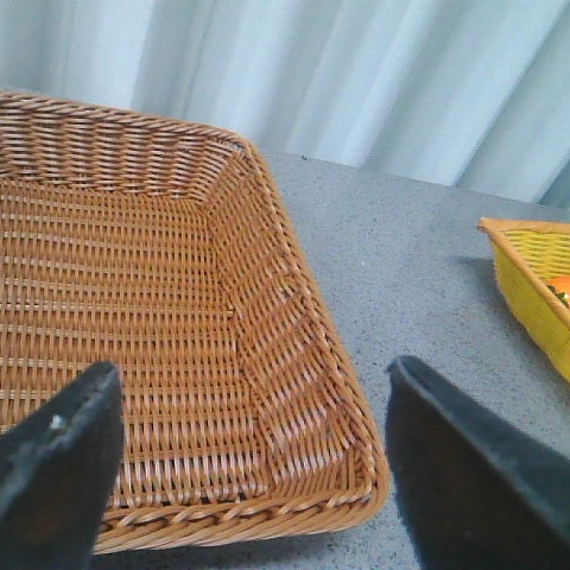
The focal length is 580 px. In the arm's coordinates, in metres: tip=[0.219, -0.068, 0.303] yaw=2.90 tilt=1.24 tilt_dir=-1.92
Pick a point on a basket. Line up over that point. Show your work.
Basket: at (61, 236)
Where the gripper would land: below the image
Offset right in the image: about -0.073 m
Offset up in the image: about 0.251 m
Image right, in the arm's axes = (cos(yaw), sin(yaw)) = (cos(2.90), sin(2.90)) = (-0.971, 0.239)
Image up, in the arm's axes = (-sin(yaw), cos(yaw)) = (-0.239, -0.971)
Move = offset right * image right + offset up * image up = -0.073 * (-0.971, 0.239) + 0.251 * (-0.239, -0.971) = (0.011, -0.261) m
New position = tip + move = (0.219, -0.068) + (0.011, -0.261) = (0.230, -0.329) m
Length of the move = sqrt(0.011^2 + (-0.261)^2) = 0.261 m
Lined up to begin with (within 0.02 m)? 0.261 >= 0.02, so no
